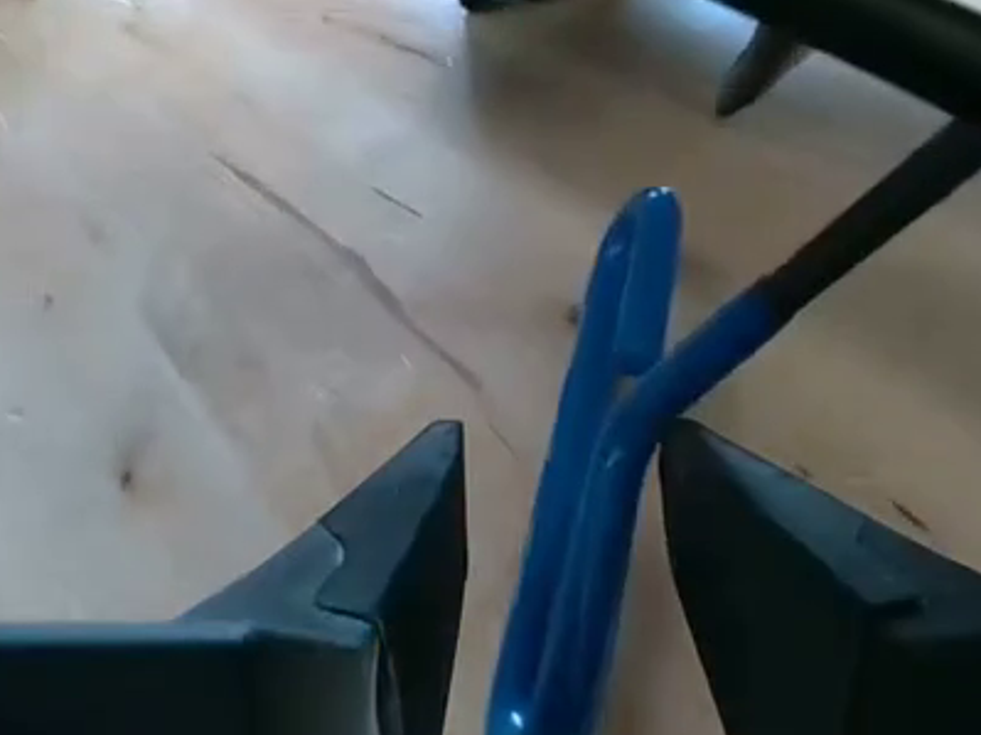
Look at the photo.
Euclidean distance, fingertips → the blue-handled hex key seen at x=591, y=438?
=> About 0.016 meters.
